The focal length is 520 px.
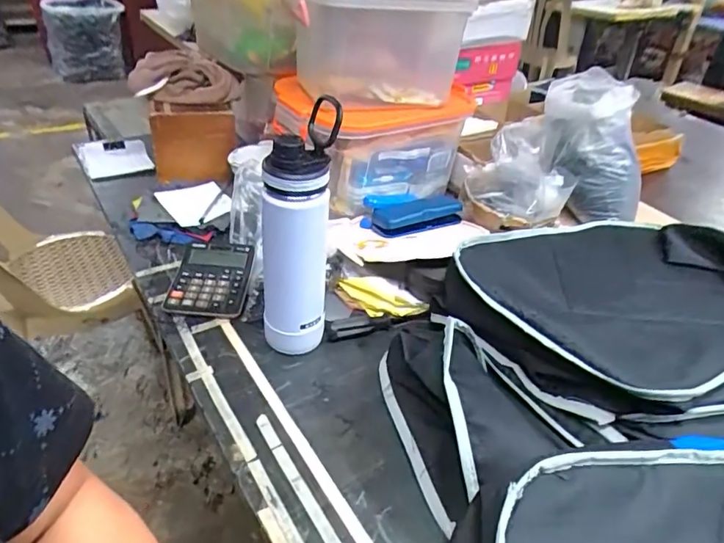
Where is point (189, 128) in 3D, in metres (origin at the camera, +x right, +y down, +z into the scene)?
(-0.306, -0.254, 0.913)

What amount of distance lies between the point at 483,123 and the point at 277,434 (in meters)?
0.82

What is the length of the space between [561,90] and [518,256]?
416mm

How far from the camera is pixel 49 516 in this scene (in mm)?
364

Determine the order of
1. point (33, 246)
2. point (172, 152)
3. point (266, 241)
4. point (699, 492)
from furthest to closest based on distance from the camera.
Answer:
point (33, 246) > point (172, 152) > point (266, 241) > point (699, 492)

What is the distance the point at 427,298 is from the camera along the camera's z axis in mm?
742

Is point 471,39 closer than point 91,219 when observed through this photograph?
Yes

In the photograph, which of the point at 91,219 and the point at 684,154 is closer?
the point at 684,154

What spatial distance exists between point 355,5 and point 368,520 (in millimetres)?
690

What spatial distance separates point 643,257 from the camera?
27.78 inches

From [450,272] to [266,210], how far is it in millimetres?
240

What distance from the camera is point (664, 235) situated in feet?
2.51

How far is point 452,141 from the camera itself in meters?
0.94

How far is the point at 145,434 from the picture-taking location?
1437 millimetres

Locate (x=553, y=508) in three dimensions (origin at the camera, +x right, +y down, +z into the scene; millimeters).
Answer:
(125, 155, 337)

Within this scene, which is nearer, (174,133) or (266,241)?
(266,241)

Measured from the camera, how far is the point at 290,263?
1.914 feet

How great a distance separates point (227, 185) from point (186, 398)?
0.81 metres

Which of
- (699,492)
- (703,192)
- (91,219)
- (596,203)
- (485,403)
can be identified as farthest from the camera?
(91,219)

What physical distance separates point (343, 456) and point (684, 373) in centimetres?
33.3

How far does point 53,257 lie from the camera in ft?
4.50

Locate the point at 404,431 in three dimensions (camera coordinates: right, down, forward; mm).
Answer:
(47, 174, 560)

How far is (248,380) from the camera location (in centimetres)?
60.7
